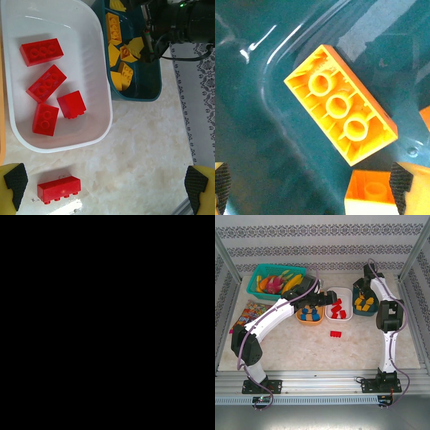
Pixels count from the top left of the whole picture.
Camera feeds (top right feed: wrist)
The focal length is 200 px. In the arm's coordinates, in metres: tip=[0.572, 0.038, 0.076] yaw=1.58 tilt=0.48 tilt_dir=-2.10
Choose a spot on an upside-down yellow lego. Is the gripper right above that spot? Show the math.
Upside-down yellow lego: at (340, 105)
Going straight down, the gripper lands at: (331, 145)
Error right in the image ≈ 0.003 m
Error up in the image ≈ 0.023 m
Image right, in the arm's axes = (cos(yaw), sin(yaw)) = (cos(1.58), sin(1.58)) = (-0.009, 1.000)
Image up, in the arm's axes = (-sin(yaw), cos(yaw)) = (-1.000, -0.009)
Move = error right * image right + error up * image up = 0.003 * (-0.009, 1.000) + 0.023 * (-1.000, -0.009) = (-0.023, 0.003) m
Goal = tip + move = (0.572, 0.038) + (-0.023, 0.003) = (0.549, 0.041) m
Length of the move = sqrt((-0.023)^2 + 0.003^2) = 0.023 m
Lined up (within 0.02 m)? 0.023 >= 0.02, so no
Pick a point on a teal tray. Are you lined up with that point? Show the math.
Teal tray: at (222, 73)
Going straight down, the gripper lands at: (331, 145)
Error right in the image ≈ -0.057 m
Error up in the image ≈ 0.043 m
Image right, in the arm's axes = (cos(yaw), sin(yaw)) = (cos(1.58), sin(1.58)) = (-0.009, 1.000)
Image up, in the arm's axes = (-sin(yaw), cos(yaw)) = (-1.000, -0.009)
Move = error right * image right + error up * image up = -0.057 * (-0.009, 1.000) + 0.043 * (-1.000, -0.009) = (-0.042, -0.057) m
Goal = tip + move = (0.572, 0.038) + (-0.042, -0.057) = (0.530, -0.019) m
Length of the move = sqrt((-0.042)^2 + (-0.057)^2) = 0.071 m
Lined up (within 0.02 m)? 0.071 >= 0.02, so no
